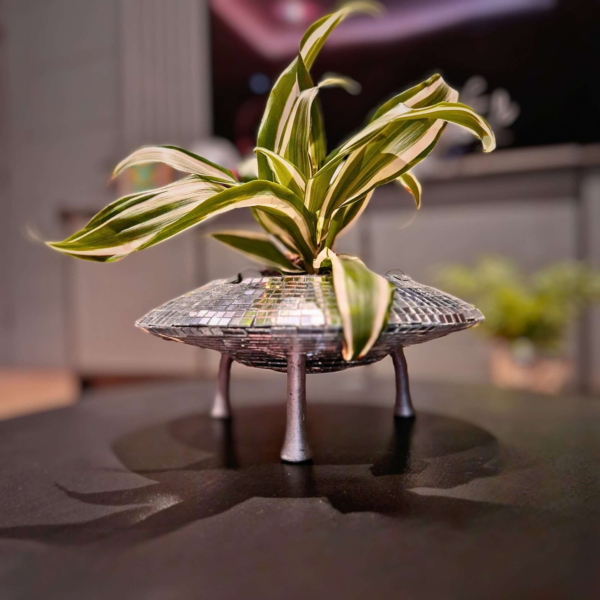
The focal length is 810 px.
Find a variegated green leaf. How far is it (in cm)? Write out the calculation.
Location: (185, 215)
Edge pixels: (51, 244), (302, 202)
Apparent size = √((302 - 51)² + (244 - 202)²) = 254 px
Real size ≈ 14.5 cm
Distance = focal length × real size / apparent size = 810 × 14.5 / 254 = 46.2 cm
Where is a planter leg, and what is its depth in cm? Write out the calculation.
Location: (296, 411)
Edge pixels: (296, 461), (297, 352)
Apparent size = √((297 - 296)² + (461 - 352)²) = 109 px
Real size ≈ 6.4 cm
Distance = focal length × real size / apparent size = 810 × 6.4 / 109 = 47.6 cm
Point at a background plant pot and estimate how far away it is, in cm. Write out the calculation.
Location: (527, 370)
Edge pixels: (489, 362), (569, 378)
Apparent size = √((569 - 489)² + (378 - 362)²) = 82 px
Real size ≈ 12.8 cm
Distance = focal length × real size / apparent size = 810 × 12.8 / 82 = 126.4 cm
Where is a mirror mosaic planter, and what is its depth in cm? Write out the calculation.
Location: (301, 334)
Edge pixels: (138, 324), (478, 322)
Apparent size = √((478 - 138)² + (324 - 322)²) = 340 px
Real size ≈ 19.2 cm
Distance = focal length × real size / apparent size = 810 × 19.2 / 340 = 45.7 cm
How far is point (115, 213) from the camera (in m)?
0.47
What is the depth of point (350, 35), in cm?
181.1
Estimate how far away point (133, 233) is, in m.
0.47
